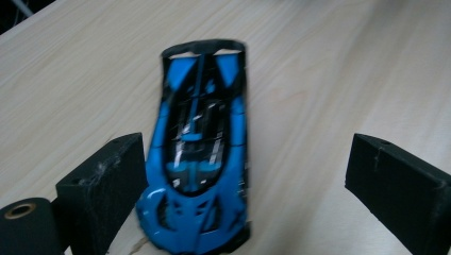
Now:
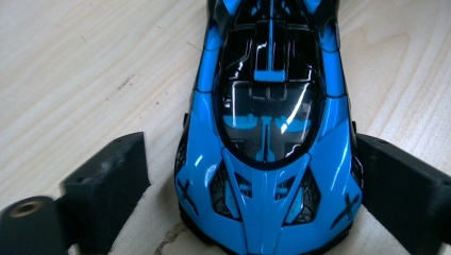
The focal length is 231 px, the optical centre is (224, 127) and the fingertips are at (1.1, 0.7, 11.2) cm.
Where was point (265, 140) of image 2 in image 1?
[191, 177]
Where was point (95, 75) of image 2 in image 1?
[87, 135]
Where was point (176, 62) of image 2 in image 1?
[144, 122]
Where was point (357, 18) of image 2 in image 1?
[273, 81]
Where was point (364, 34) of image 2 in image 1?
[277, 93]
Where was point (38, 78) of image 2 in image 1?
[47, 139]
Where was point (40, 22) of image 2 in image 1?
[49, 96]
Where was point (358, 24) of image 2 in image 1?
[273, 86]
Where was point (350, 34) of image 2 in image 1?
[267, 93]
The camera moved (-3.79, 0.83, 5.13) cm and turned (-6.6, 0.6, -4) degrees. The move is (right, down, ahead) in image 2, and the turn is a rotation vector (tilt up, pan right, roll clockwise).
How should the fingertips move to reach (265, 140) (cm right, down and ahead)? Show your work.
In image 1: (191, 177)
Lens distortion: small
With the camera's turn undone = (191, 177) rotated by (6.6, -0.6, 4) degrees = (187, 147)
Disparity in x = 187 - 265 = -78 px
Pixels from centre = 187 - 224 = -37 px
Depth = (focal length * move right - pixels from centre * move ahead) / disparity = (231 * (-3.79) - (-37) * 5.13) / (-78) = (-875.49 - (-189.81)) / (-78) = -685.68 / (-78) = 8.8 cm
Right of the camera = (x - centre x) * depth / focal length = (265 - 224) * 8.8 / 231 = 1.6 cm
Down from the camera = (y - centre y) * depth / focal length = (140 - 127) * 8.8 / 231 = 0.5 cm
From the fingertips = (right, down, depth) - fingertips = (1.6, 0.5, 8.8) - (1.1, 0.7, 11.2) = (0.5, -0.2, -2.4) cm
Between the fingers? yes
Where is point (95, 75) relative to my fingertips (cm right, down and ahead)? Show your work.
In image 1: (87, 135)
Lens distortion: small
With the camera's turn undone = (87, 135) rotated by (6.6, -0.6, 4) degrees = (84, 99)
Disparity in y = 99 - 75 = 24 px
Pixels from centre = 99 - 127 = -28 px
Depth = (focal length * move down - pixels from centre * move ahead) / disparity = (231 * 0.83 - (-28) * 5.13) / 24 = (191.73 - (-143.64)) / 24 = 335.37 / 24 = 14.0 cm
Right of the camera = (x - centre x) * depth / focal length = (95 - 224) * 14.0 / 231 = -7.8 cm
Down from the camera = (y - centre y) * depth / focal length = (75 - 127) * 14.0 / 231 = -3.2 cm
From the fingertips = (right, down, depth) - fingertips = (-7.8, -3.2, 14.0) - (1.1, 0.7, 11.2) = (-8.9, -3.9, 2.8) cm
Between the fingers? no
